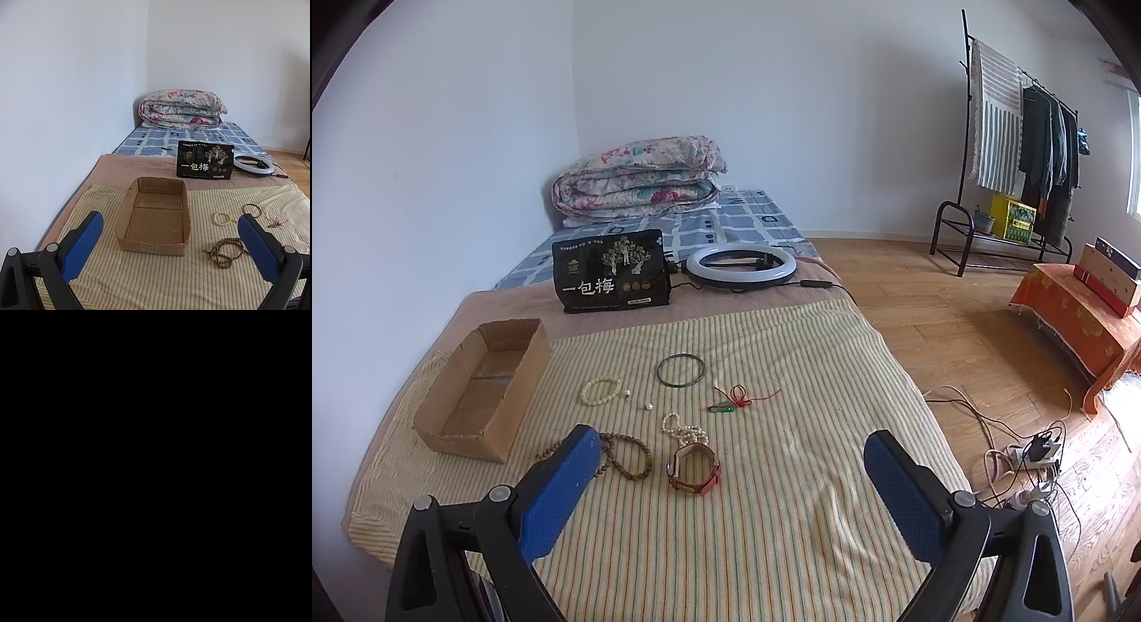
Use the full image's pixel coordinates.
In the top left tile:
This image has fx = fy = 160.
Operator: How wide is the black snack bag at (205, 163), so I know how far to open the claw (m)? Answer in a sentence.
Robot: The breadth of the black snack bag at (205, 163) is about 0.150 meters.
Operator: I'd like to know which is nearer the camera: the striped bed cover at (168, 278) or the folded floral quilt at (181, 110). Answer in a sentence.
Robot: From the camera's viewpoint, the closer of the striped bed cover at (168, 278) and the folded floral quilt at (181, 110) is the striped bed cover.
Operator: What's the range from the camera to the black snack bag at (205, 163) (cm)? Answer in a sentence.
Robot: The black snack bag at (205, 163) lies at roughly 64.9 centimeters from the camera.
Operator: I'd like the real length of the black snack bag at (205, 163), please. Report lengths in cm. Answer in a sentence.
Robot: Physically, the black snack bag at (205, 163) is about 23.9 centimeters in length.
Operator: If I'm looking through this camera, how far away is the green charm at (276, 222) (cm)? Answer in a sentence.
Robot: The z-distance from the camera to the green charm at (276, 222) is 43.2 centimeters.
